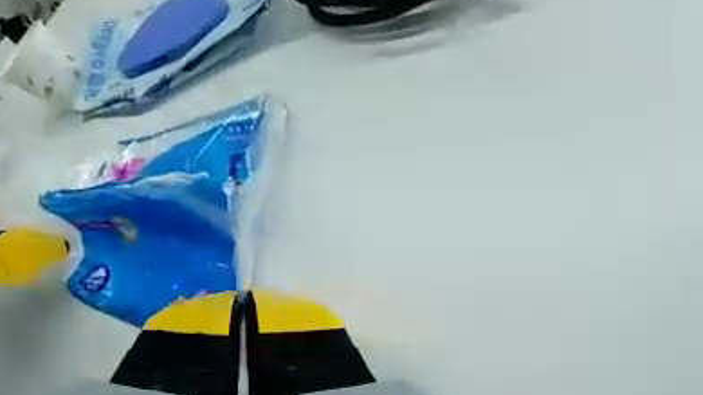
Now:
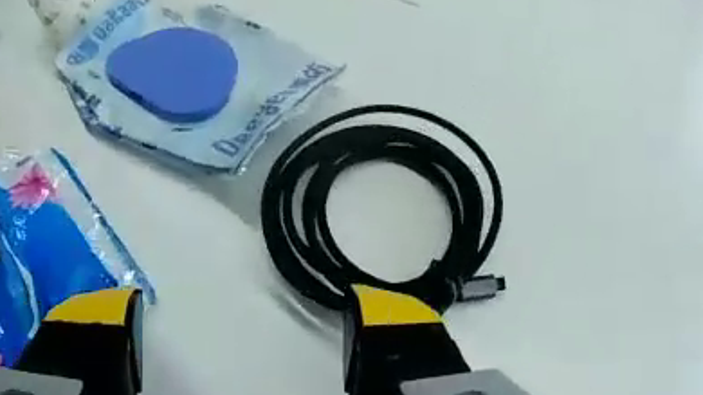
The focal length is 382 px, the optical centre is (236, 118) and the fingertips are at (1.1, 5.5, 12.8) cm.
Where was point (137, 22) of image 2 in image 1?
[120, 35]
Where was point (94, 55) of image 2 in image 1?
[104, 79]
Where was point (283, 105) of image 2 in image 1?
out of view
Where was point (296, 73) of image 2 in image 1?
out of view
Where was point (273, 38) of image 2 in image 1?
out of view
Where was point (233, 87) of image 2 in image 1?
out of view
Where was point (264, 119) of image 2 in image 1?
out of view
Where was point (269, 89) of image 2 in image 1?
out of view
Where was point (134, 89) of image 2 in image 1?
[154, 57]
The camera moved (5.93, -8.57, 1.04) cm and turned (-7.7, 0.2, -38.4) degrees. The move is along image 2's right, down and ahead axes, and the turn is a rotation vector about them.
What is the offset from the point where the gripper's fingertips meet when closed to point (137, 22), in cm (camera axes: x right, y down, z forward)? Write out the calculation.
Same point in image 1: (120, 35)
Lens distortion: small
Corrected for the turn = (120, 35) rotated by (7.7, -0.2, 38.4) degrees = (211, -76)
Shift in y = -76 - 22 = -98 px
Pixels from centre = -76 - 118 = -194 px
Depth = (focal length * move down - pixels from centre * move ahead) / shift = (382 * (-8.57) - (-194) * 1.04) / (-98) = (-3273.74 - (-201.76)) / (-98) = -3071.98 / (-98) = 31.3 cm
Right of the camera: about -8.5 cm
Down from the camera: about -8.2 cm
From the fingertips = (right, down, depth) - fingertips = (-8.5, -8.2, 31.3) - (1.1, 5.5, 12.8) = (-9.6, -13.7, 18.5) cm
Would the fingertips close on that exact spot? no
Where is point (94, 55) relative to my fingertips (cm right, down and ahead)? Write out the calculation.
Same point in image 1: (104, 79)
Lens distortion: small
Corrected for the turn = (104, 79) rotated by (7.7, -0.2, 38.4) degrees = (169, -48)
Shift in y = -48 - 55 = -103 px
Pixels from centre = -48 - 118 = -166 px
Depth = (focal length * move down - pixels from centre * move ahead) / shift = (382 * (-8.57) - (-166) * 1.04) / (-103) = (-3273.74 - (-172.64)) / (-103) = -3101.1 / (-103) = 30.1 cm
Right of the camera: about -11.9 cm
Down from the camera: about -5.3 cm
From the fingertips = (right, down, depth) - fingertips = (-11.9, -5.3, 30.1) - (1.1, 5.5, 12.8) = (-13.0, -10.8, 17.3) cm
Would the fingertips close on that exact spot? no
